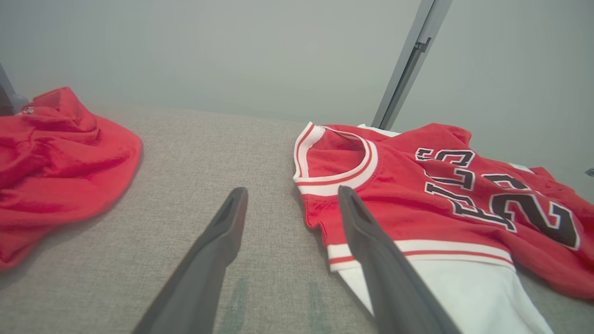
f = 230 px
lens-to-spot at x=318, y=260 distance - 0.168 meters
measured depth of the spot at x=177, y=36 - 0.497 meters
depth to the spot at x=432, y=145 - 0.284 meters
camera range to the spot at x=109, y=283 - 0.135 meters
the spot at x=235, y=150 to the spot at x=318, y=260 straight line - 0.160 meters
the spot at x=535, y=282 z distance from camera - 0.182 meters
point-to-point distance the spot at x=475, y=44–the spot at x=535, y=282 - 0.616 meters
